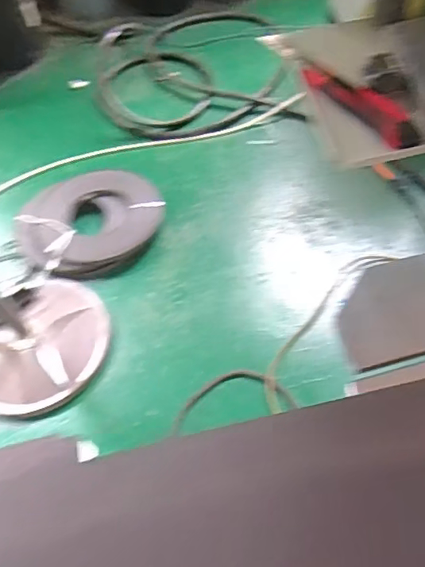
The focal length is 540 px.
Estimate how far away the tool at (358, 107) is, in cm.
52.6
